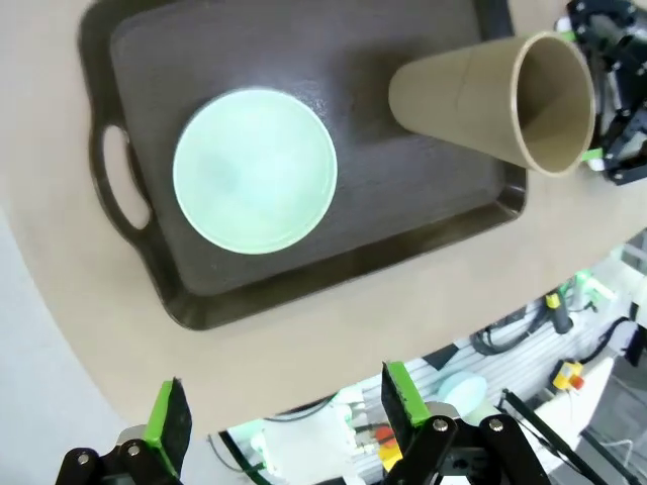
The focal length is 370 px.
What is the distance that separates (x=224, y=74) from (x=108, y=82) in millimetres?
93

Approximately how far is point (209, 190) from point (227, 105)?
0.063m

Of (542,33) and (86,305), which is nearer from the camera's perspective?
(542,33)

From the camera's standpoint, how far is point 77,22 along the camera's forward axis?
0.208 metres

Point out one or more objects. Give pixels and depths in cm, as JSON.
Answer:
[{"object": "mint green bowl", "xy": [255, 171], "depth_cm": 27.5}, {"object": "brown tumbler", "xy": [486, 97], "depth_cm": 17.6}]

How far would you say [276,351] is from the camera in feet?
1.223

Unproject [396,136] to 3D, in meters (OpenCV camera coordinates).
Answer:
(0.075, -0.104, 0.321)

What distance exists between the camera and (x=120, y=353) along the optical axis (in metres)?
0.324

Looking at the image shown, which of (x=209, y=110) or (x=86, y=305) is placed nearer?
(x=209, y=110)

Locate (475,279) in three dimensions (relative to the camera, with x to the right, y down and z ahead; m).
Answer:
(0.197, 0.036, 0.420)

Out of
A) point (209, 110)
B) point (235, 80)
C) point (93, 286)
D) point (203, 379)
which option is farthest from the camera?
point (203, 379)

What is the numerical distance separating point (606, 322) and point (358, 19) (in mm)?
917

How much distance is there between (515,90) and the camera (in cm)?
15.6

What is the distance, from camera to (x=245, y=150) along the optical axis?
0.266m

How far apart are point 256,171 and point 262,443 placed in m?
0.479

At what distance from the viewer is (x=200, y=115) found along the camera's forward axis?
0.219 m

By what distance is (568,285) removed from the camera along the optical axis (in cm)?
72.9

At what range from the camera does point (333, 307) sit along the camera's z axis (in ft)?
1.224
